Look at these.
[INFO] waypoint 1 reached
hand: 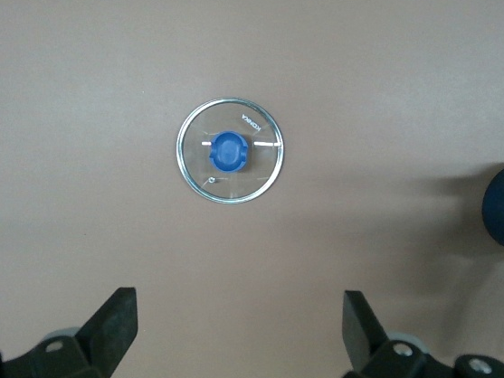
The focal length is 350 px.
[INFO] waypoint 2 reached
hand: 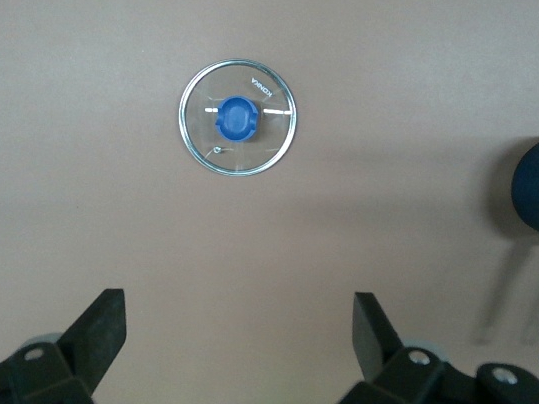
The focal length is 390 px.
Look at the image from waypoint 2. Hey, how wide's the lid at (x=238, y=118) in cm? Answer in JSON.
{"value_cm": 17.2}
